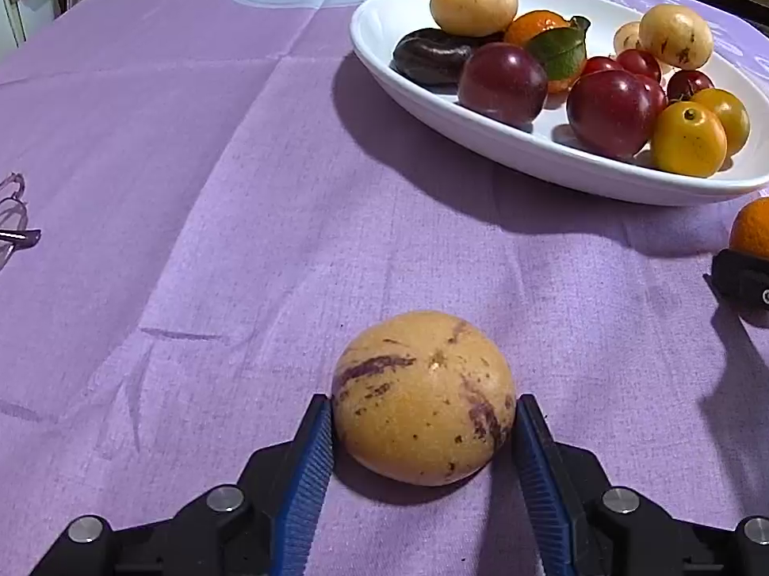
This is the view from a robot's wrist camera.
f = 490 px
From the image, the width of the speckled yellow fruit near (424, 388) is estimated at 4.3 cm.
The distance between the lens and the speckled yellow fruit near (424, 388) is 10.3 cm.
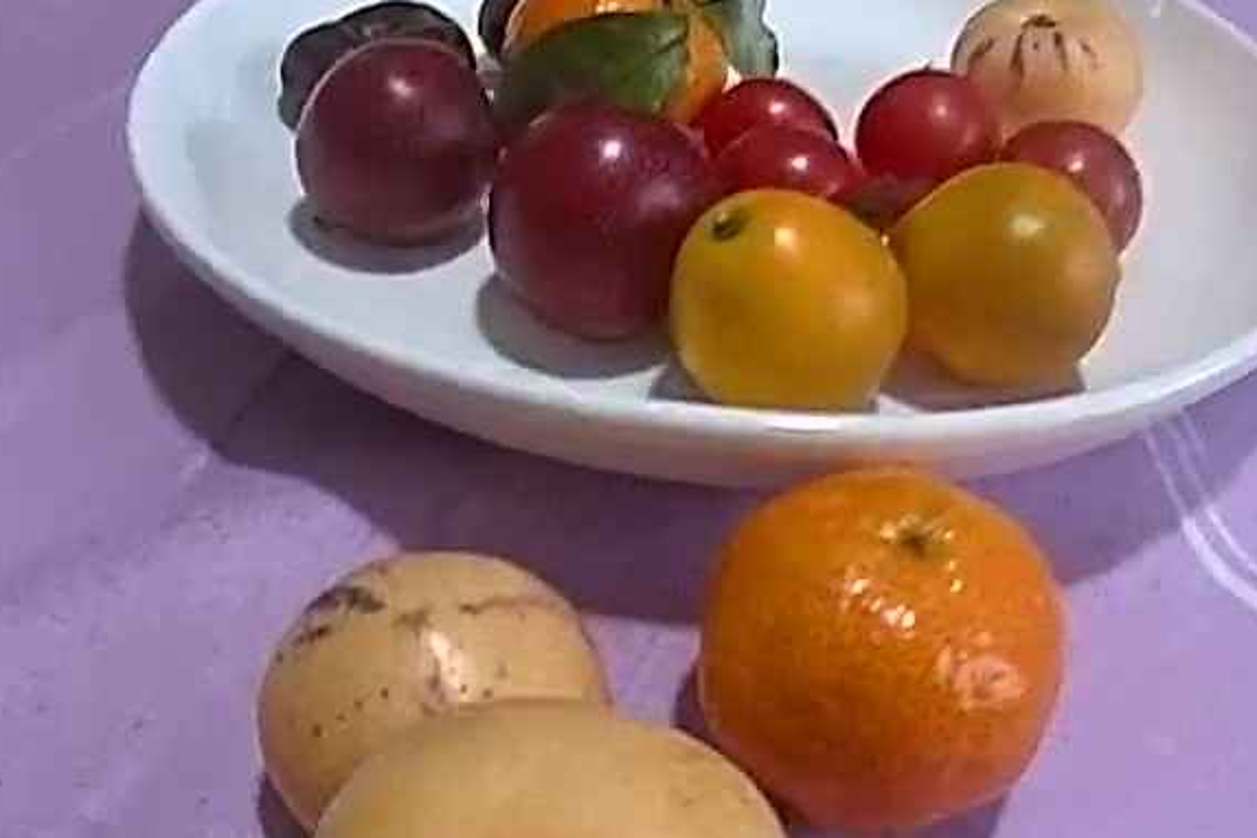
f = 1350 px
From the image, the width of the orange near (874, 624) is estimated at 4.6 cm.
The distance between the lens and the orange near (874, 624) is 15.4 cm.
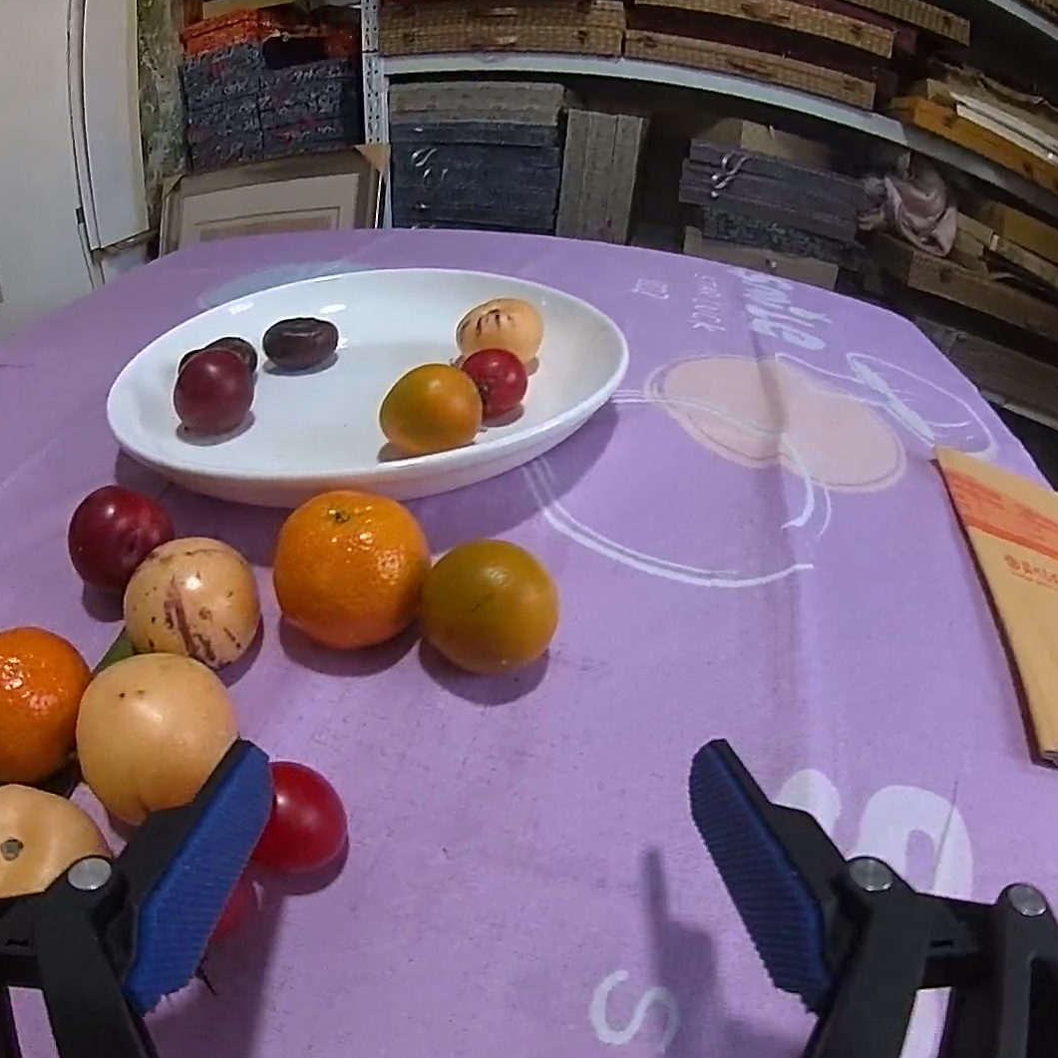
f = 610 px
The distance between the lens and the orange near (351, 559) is 16.4 cm.
